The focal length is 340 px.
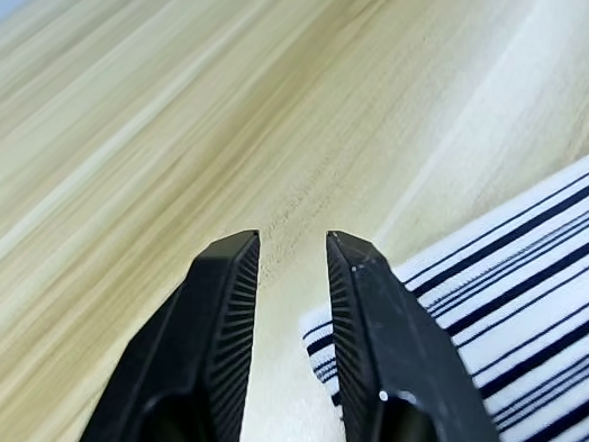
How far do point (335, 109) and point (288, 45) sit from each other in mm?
89

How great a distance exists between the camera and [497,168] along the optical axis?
0.15 metres

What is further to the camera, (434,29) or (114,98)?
(114,98)

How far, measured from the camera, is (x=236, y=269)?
7.2cm

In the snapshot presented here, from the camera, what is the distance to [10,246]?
0.745 ft

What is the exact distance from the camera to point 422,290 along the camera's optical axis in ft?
0.43

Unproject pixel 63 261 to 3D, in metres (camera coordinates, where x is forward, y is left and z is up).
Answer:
(0.204, 0.136, -0.024)

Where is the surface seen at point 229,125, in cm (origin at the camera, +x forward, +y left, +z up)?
(22.7, 4.3, 6.3)

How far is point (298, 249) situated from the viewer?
6.24 inches

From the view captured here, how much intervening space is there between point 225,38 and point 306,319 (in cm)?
25.7

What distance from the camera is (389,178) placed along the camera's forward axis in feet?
0.54

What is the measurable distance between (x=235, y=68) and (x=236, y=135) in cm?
7.6

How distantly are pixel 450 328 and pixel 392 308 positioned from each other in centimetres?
7.2

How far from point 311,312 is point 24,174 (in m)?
0.27

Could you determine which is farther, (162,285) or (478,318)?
(162,285)

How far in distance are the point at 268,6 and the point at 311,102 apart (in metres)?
0.15

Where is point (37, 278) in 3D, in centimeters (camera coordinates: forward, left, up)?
(20.3, 15.1, -3.4)

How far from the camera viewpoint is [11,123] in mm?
333

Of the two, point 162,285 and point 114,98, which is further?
point 114,98

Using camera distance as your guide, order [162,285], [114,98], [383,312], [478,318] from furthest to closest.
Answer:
[114,98], [162,285], [478,318], [383,312]

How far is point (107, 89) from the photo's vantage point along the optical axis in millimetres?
309

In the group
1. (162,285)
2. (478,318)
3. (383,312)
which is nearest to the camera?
(383,312)

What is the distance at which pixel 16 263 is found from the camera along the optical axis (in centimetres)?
21.6
